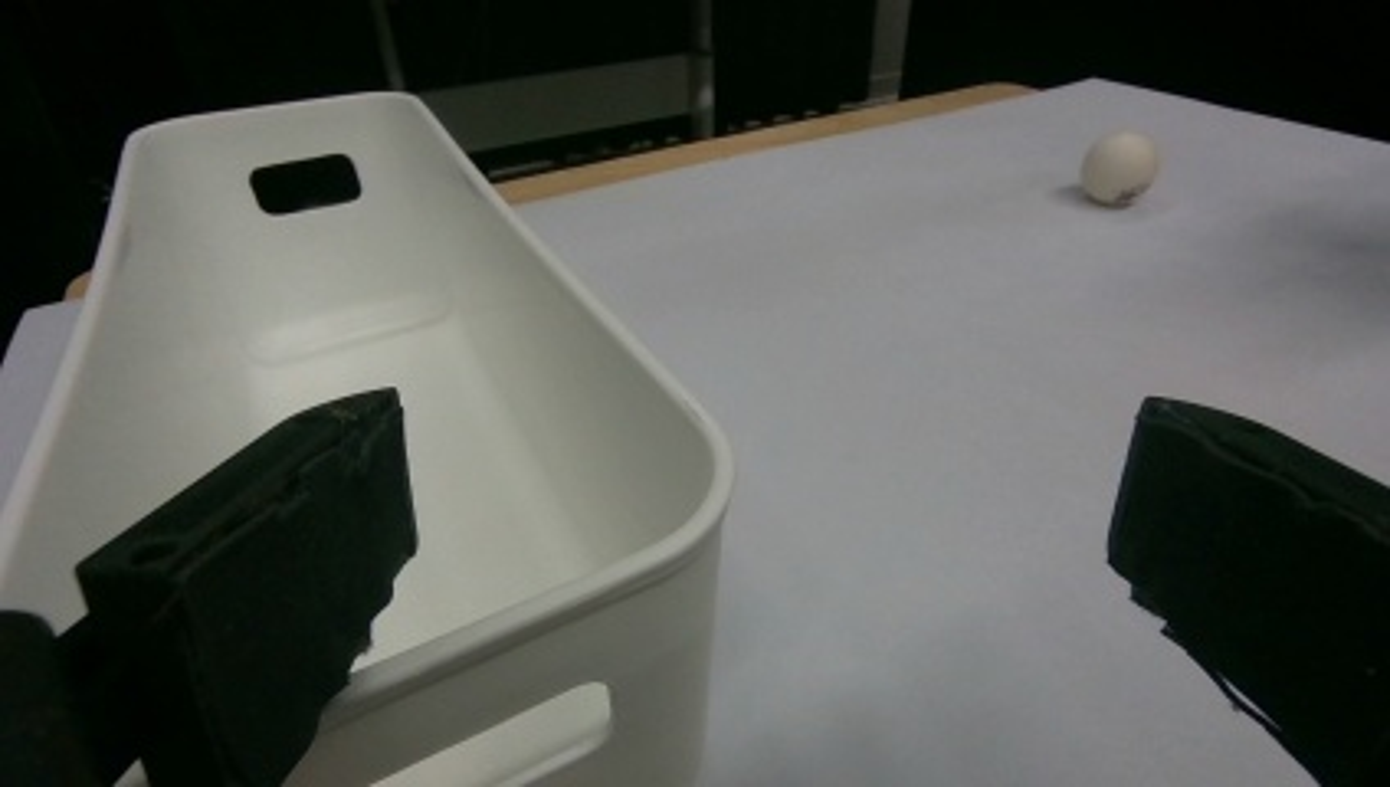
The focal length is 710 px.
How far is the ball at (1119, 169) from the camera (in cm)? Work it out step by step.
True size ≈ 4.0 cm
Endpoints: (1119, 132), (1119, 204)
Size in the image = 204 - 132 = 72 px
Distance from the camera = focal length × true size / size in the image = 710 × 4.0 / 72 = 39.4 cm
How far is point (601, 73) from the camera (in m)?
1.872
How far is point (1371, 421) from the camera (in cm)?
26.2
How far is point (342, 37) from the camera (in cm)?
145.4
